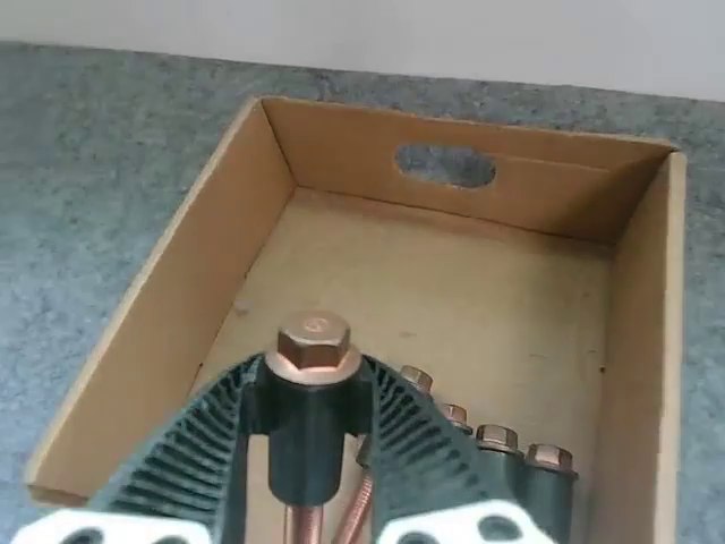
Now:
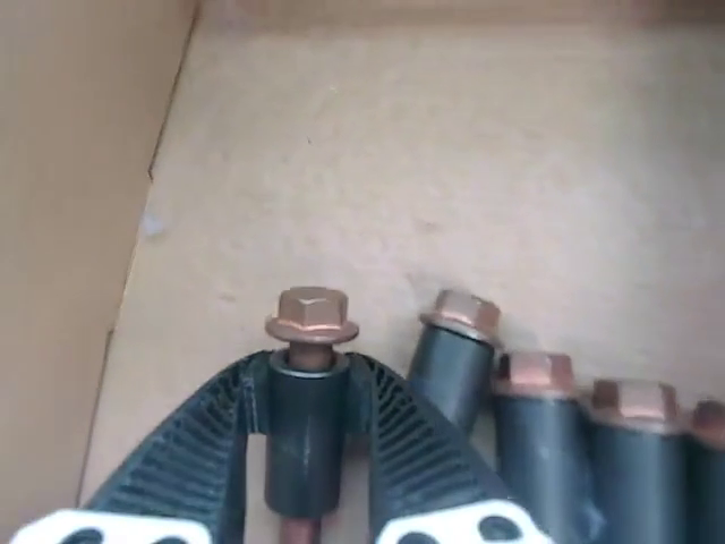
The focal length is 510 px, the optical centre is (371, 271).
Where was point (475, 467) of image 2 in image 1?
on the gripper
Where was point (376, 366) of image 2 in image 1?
on the gripper
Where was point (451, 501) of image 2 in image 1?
on the gripper
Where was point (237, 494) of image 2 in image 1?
on the gripper
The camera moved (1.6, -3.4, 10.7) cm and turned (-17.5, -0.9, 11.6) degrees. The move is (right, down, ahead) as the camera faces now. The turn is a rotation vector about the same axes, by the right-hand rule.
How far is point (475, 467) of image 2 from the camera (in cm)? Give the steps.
Match in image 1: it moves with the camera, so can't triangulate
Depth by eye ~ 8.9 cm
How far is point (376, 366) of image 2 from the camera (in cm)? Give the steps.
Match in image 1: it moves with the camera, so can't triangulate
Depth by eye ~ 11.8 cm
